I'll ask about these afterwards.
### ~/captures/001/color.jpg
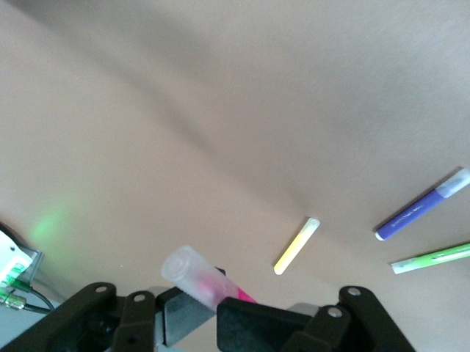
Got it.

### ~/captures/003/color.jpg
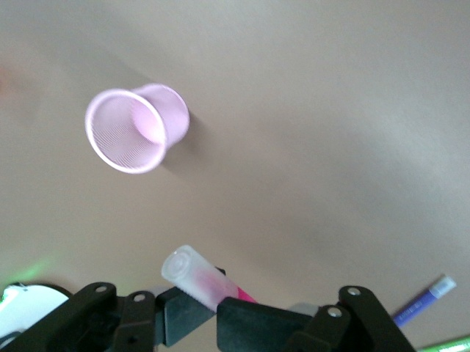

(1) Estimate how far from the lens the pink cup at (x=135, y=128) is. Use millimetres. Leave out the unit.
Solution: 389
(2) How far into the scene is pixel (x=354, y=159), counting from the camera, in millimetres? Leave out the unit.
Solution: 376
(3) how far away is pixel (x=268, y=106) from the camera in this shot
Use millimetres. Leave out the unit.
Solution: 364
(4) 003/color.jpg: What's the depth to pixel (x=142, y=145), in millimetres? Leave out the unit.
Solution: 379
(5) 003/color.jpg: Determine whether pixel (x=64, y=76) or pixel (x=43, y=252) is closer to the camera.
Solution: pixel (x=64, y=76)
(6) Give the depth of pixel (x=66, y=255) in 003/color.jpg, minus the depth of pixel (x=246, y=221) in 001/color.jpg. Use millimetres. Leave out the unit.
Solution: 120
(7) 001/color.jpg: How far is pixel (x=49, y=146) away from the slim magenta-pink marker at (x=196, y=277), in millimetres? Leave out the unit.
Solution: 328
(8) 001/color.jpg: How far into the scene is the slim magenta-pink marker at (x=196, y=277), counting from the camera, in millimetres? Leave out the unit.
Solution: 113
